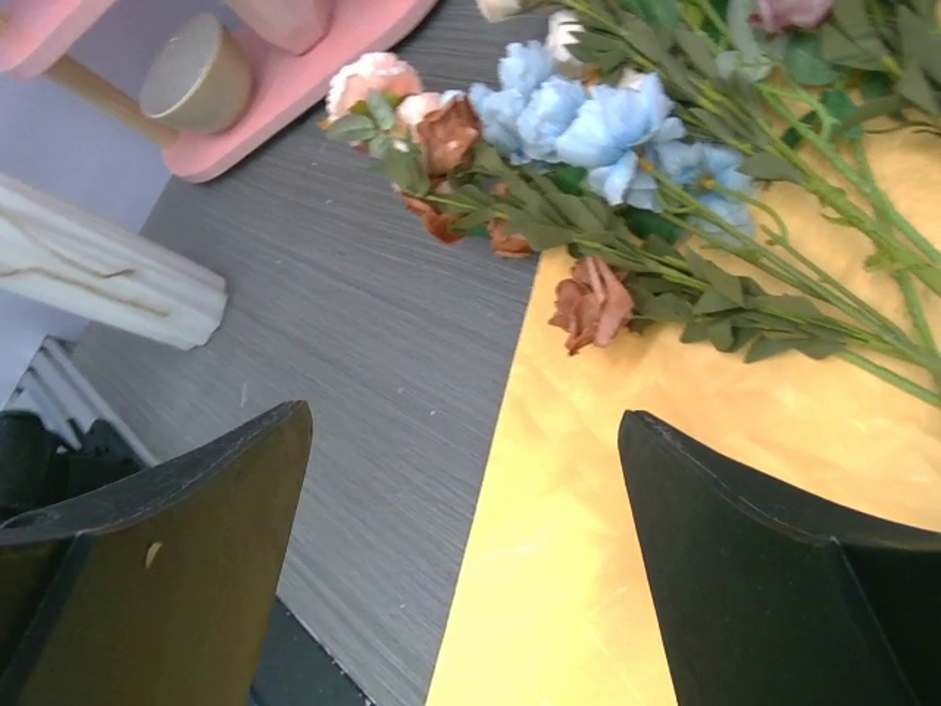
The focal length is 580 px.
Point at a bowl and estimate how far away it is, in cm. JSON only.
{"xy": [197, 88], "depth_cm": 52.1}
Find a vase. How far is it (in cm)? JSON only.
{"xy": [291, 25], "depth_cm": 52.1}
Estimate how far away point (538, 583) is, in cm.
32.2
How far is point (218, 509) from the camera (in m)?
0.097
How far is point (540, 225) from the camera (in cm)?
29.7
